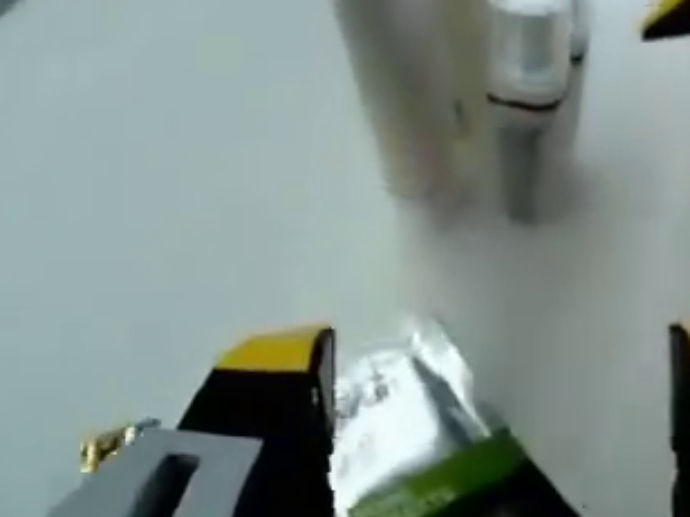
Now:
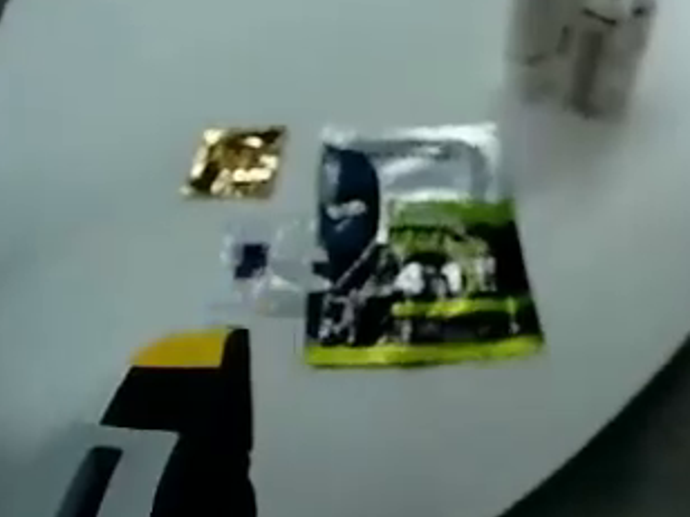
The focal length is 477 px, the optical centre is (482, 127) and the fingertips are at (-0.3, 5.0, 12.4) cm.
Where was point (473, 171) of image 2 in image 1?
[433, 401]
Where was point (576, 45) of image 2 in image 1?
[492, 137]
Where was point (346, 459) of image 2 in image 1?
out of view
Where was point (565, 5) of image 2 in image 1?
[449, 76]
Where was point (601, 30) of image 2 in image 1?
[535, 122]
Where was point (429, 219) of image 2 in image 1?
[414, 509]
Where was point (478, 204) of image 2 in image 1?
[465, 452]
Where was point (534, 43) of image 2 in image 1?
[428, 168]
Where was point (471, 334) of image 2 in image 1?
out of view
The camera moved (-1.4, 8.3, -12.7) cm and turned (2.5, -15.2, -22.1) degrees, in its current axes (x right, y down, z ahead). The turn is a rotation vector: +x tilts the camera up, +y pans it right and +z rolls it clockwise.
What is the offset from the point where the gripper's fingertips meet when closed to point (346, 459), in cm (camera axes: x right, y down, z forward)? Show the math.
Same point in image 1: out of view, so can't triangulate
Estimated depth ~ 16.6 cm
Right of the camera ~ -6.0 cm
Down from the camera ~ 14.7 cm
From the fingertips = (right, down, depth) - fingertips = (-6.0, 14.7, 16.6) - (-0.3, 5.0, 12.4) = (-5.7, 9.7, 4.2) cm
Between the fingers? no
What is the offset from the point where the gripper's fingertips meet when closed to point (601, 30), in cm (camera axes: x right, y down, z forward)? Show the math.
Same point in image 1: (535, 122)
Lens distortion: small
With the camera's turn undone = (535, 122) rotated by (-2.5, 15.2, 22.1) degrees = (661, 190)
Parallax in y = 190 - 30 = 160 px
Pixels from centre = 190 - 127 = 63 px
Depth = (focal length * move down - pixels from centre * move ahead) / parallax = (477 * 8.3 - 63 * (-12.7)) / 160 = (3959.1 - (-800.1)) / 160 = 4759.2 / 160 = 29.7 cm
Right of the camera ~ 7.7 cm
Down from the camera ~ -6.3 cm
From the fingertips = (right, down, depth) - fingertips = (7.7, -6.3, 29.7) - (-0.3, 5.0, 12.4) = (8.0, -11.3, 17.3) cm
Between the fingers? no
